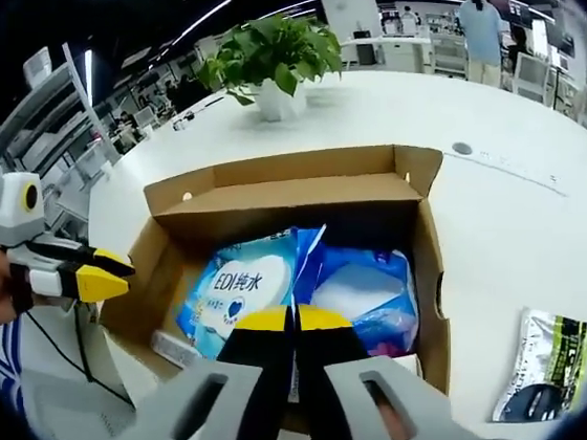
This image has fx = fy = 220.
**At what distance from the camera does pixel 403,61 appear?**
~198.6 centimeters.

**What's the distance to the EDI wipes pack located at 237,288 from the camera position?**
~17.1 centimeters.

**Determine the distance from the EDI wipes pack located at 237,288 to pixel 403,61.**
~307.6 centimeters.

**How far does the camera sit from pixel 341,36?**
~372.4 centimeters.

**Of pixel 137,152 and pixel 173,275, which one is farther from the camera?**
Pixel 137,152.

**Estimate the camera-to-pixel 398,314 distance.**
~12.4 centimeters.

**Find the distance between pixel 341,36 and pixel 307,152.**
~549.1 centimeters.

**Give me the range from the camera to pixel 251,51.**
~34.2 centimeters.

